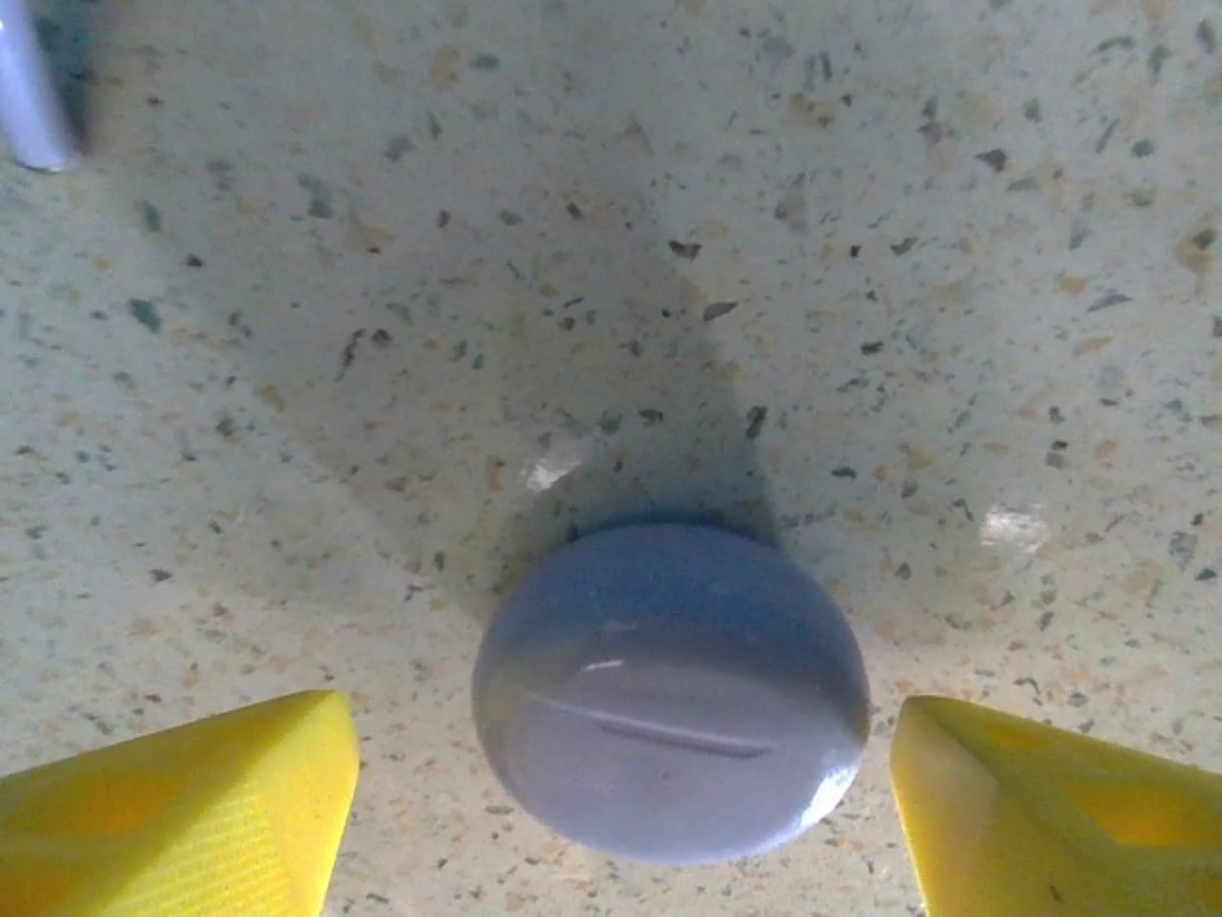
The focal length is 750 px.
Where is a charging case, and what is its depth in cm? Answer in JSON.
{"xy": [669, 688], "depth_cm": 8.2}
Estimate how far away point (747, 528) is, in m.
0.094
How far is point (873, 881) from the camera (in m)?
0.126
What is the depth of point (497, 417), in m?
0.090
